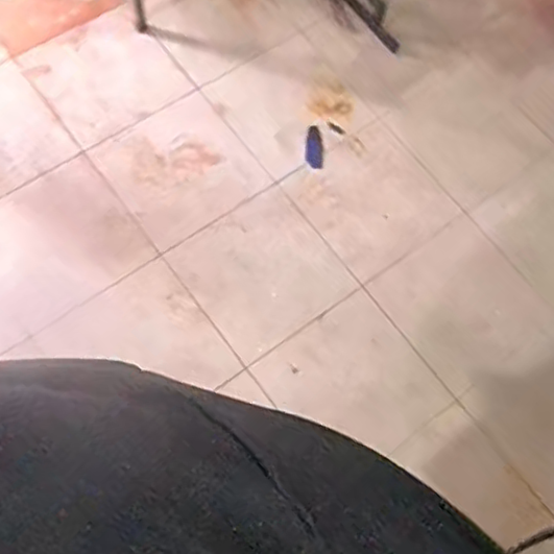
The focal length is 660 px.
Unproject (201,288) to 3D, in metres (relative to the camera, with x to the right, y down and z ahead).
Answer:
(-0.153, 0.024, 1.363)

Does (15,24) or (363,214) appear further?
(15,24)

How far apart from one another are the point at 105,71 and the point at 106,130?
6.88 inches

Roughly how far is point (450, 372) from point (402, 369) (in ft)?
0.30

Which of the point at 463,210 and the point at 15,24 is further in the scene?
the point at 15,24

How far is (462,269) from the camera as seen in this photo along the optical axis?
1361 millimetres

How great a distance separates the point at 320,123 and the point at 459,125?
1.055 feet

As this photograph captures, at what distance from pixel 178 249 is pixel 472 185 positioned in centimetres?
65.9

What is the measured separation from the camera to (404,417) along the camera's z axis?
4.154 feet

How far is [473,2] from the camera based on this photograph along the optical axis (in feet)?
5.53

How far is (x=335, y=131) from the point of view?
1491 mm

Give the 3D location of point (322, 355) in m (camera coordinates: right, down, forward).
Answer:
(0.093, 0.158, 1.328)

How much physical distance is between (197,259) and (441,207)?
0.54 metres

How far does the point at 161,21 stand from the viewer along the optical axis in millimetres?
1613

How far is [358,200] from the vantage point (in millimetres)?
1431

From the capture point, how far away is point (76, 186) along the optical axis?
1417mm

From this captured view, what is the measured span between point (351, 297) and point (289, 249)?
16.5cm

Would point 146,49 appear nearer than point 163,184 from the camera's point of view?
No

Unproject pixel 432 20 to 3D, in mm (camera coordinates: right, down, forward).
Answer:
(382, -628, 1643)

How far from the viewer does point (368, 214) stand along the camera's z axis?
142.2cm

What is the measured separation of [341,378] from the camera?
131.1cm
